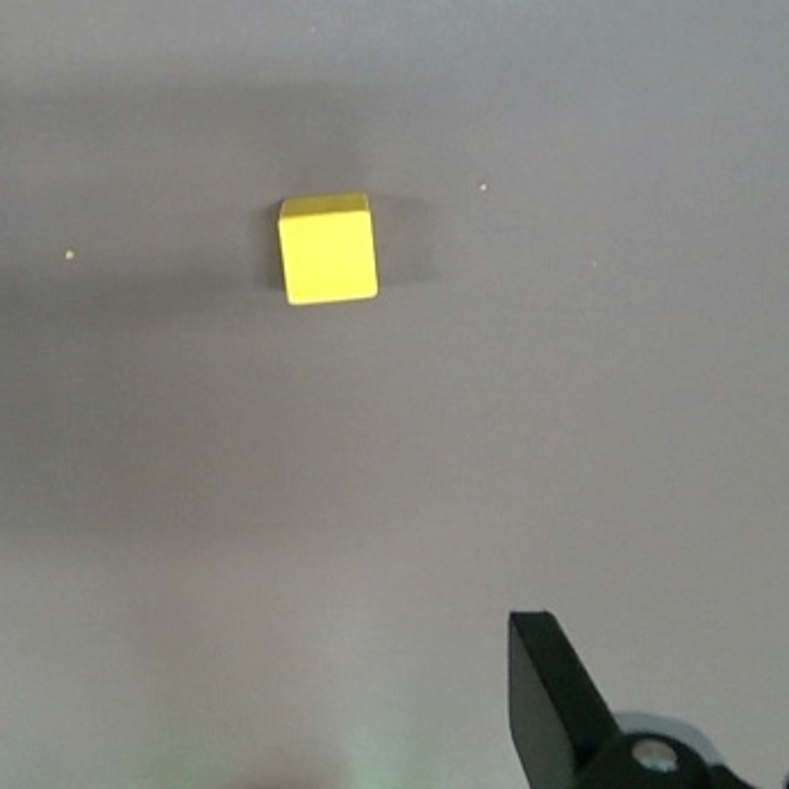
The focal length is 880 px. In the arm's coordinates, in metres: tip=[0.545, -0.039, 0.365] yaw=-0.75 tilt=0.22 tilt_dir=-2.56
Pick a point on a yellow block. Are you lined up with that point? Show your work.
Yellow block: pixel (326, 233)
Going straight down, the gripper lands at: (312, 224)
Error right in the image ≈ 0.007 m
Error up in the image ≈ -0.004 m
Image right, in the arm's axes = (cos(yaw), sin(yaw)) = (cos(-0.75), sin(-0.75)) = (0.732, -0.682)
Image up, in the arm's axes = (-sin(yaw), cos(yaw)) = (0.682, 0.732)
Move = error right × image right + error up × image up = 0.007 × (0.732, -0.682) + (-0.004) × (0.682, 0.732) = (0.002, -0.008) m
Target = tip + move = (0.545, -0.039) + (0.002, -0.008) = (0.547, -0.047) m
Length of the move = √(0.002² + (-0.008)²) = 0.008 m
Lined up (within 0.02 m)? 0.008 < 0.02, so yes
